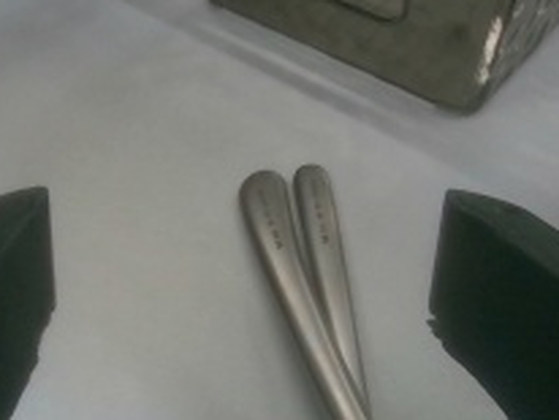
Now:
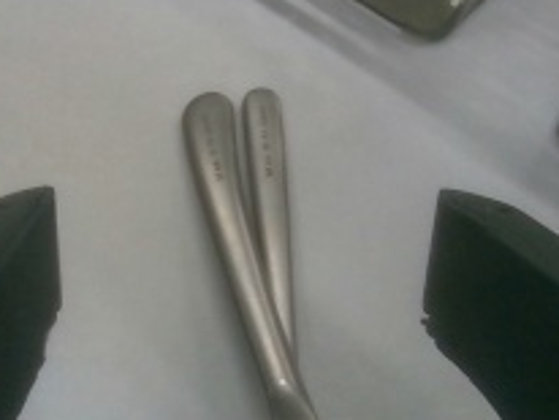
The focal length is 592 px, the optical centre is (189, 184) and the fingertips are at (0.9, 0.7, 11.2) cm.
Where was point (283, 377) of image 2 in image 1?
out of view
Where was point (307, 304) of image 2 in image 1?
[372, 361]
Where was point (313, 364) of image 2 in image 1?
[386, 418]
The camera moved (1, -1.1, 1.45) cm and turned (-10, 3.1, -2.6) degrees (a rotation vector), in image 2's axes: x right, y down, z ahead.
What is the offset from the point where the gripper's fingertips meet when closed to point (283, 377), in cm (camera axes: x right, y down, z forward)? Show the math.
Same point in image 1: out of view, so can't triangulate
Depth ≈ 15.3 cm
Right of the camera = (x − centre x) × depth ÷ focal length = (283 − 189) × 15.3 ÷ 592 = 2.4 cm
Down from the camera = (y − centre y) × depth ÷ focal length = (377 − 184) × 15.3 ÷ 592 = 5.0 cm
Offset = (right, down, depth) − fingertips = (2.4, 5.0, 15.3) − (0.9, 0.7, 11.2) = (1.5, 4.3, 4.1) cm
Between the fingers? no
